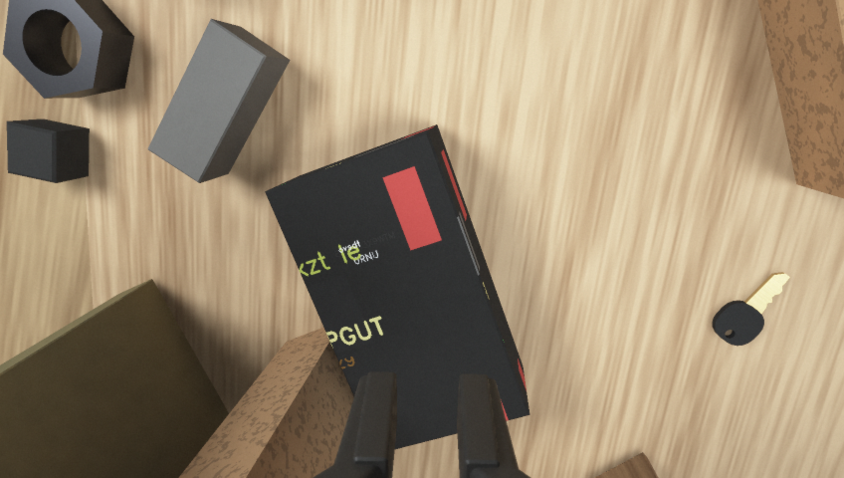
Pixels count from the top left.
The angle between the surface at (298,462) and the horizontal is 90 degrees.
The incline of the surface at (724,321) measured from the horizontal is 1 degree.
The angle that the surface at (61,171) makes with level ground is 89 degrees.
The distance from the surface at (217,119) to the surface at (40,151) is 8.1 cm.
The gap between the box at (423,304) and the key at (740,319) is 8.2 cm.
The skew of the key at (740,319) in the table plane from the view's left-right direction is 55 degrees.
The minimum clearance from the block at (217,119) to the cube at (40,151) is 4.2 cm.
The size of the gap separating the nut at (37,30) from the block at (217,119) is 3.2 cm.
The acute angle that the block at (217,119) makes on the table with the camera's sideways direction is 57 degrees.
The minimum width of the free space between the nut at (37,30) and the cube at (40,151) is 1.2 cm.
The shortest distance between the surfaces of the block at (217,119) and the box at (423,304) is 2.7 cm.
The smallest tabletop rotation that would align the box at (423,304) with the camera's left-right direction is 70 degrees.
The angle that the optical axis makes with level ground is 74 degrees.
